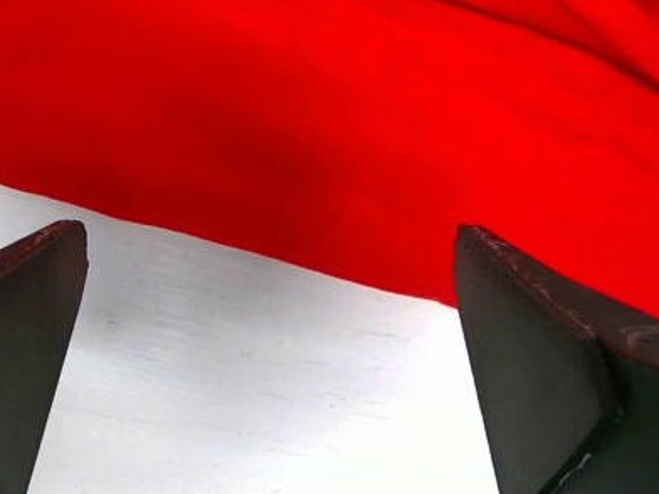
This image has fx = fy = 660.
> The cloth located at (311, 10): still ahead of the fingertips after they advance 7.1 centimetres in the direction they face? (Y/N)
Y
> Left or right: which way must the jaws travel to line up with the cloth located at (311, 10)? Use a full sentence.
To grasp the cloth located at (311, 10), the jaws have to slide right.
